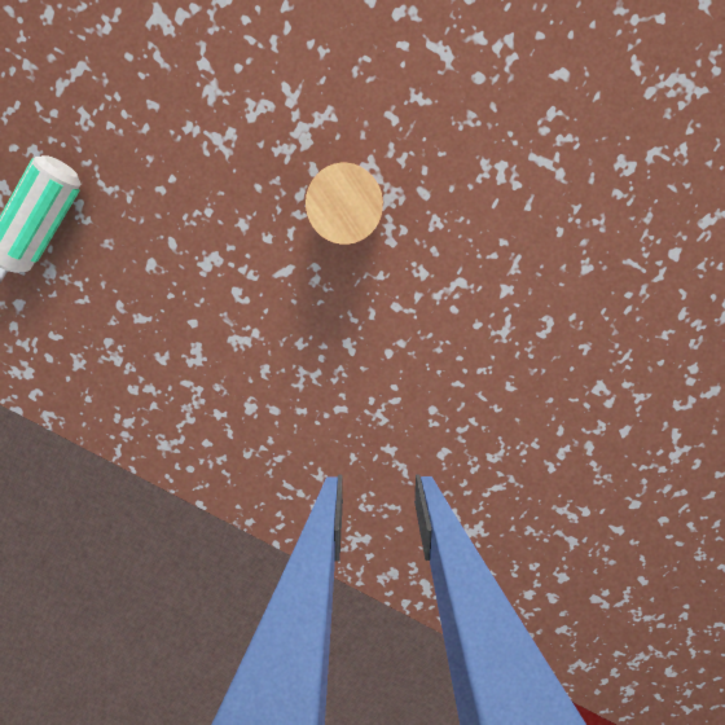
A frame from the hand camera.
Please state the horizontal and vertical adjustment that aligns the gripper's axis with the cylinder at (343, 203). 0.013 metres to the left and 0.083 metres up
Please state the horizontal and vertical adjustment that aligns the gripper's axis with the screwdriver at (35, 212). 0.160 metres to the left and 0.078 metres up
left/right distance from the fingertips to the point at (409, 367) 0.022 metres to the right
Give the along-axis distance from the fingertip plane to the screwdriver at (35, 212). 0.112 metres
Give the vertical distance between the gripper's pointing direction and the point at (376, 23) in the hand-mounted camera view. 0.160 metres up
What left-right shift would put the TCP in line with the point at (412, 465)? 0.026 metres to the right
If the end effector travels 0.2 metres straight along where it's pointed, does it stop short of the point at (412, 465)? True or false? false
